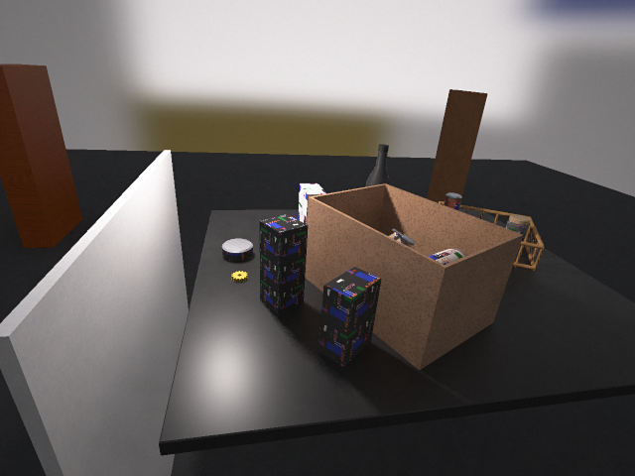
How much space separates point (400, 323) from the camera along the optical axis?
673 millimetres

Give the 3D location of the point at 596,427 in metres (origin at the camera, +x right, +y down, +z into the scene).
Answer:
(1.074, 0.731, 1.361)

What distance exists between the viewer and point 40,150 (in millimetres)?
2210

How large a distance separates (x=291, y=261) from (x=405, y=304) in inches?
9.65

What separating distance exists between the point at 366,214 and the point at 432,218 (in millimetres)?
179

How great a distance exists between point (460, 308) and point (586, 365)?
29.0 cm

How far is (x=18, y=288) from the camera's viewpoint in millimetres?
1922

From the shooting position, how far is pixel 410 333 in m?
0.657

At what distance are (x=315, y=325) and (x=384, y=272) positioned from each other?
19.5 cm

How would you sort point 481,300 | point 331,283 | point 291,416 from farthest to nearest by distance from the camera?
1. point 481,300
2. point 331,283
3. point 291,416

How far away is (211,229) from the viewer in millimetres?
1154

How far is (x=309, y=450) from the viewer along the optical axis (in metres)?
1.206

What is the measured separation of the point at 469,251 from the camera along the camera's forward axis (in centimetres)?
80.5

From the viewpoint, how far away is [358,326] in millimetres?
644

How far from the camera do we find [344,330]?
0.620 meters

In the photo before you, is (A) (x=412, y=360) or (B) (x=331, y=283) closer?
(B) (x=331, y=283)

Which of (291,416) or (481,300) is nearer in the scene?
(291,416)

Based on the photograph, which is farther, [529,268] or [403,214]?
[529,268]

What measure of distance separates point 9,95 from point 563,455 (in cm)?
306.7

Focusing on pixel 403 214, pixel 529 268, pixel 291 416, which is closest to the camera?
pixel 291 416

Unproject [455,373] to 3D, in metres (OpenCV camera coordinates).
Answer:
(0.257, 0.251, 0.656)

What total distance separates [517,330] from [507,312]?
0.214 feet

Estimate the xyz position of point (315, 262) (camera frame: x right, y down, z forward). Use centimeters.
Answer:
(-0.6, 6.0, 87.1)
